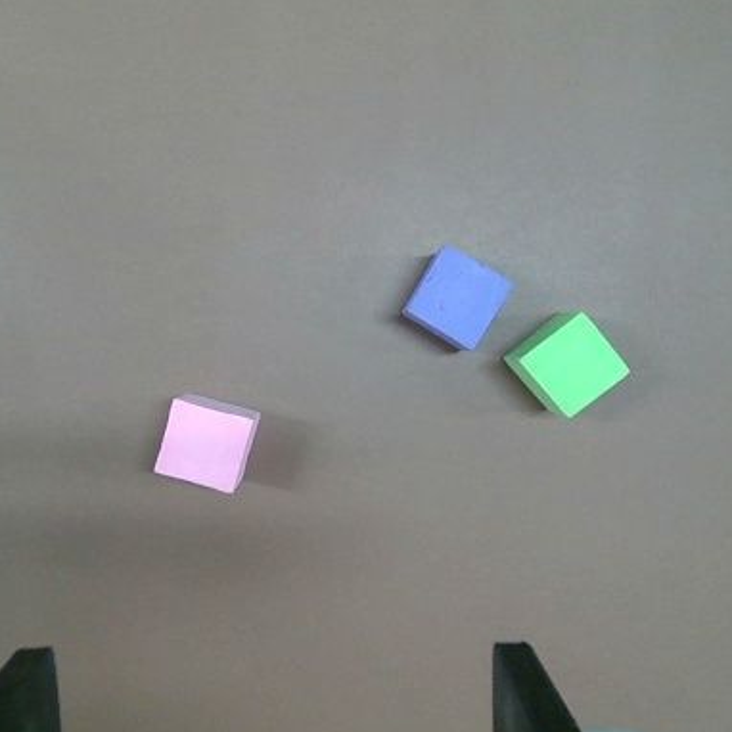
[request] Which border of the image, right or left, is nearer to the green block at column 566, row 361?
A: left B: right
[reply] B: right
[request] Should I tell a person facing the camera to turn to their left from the green block at column 566, row 361 to find the light pink block at column 209, row 434?
A: no B: yes
[reply] A: no
[request] If a reach ended at the purple block at column 460, row 294 instead of the light pink block at column 209, row 434, which way must the arm go to fix it, right or left?
A: right B: left
[reply] B: left
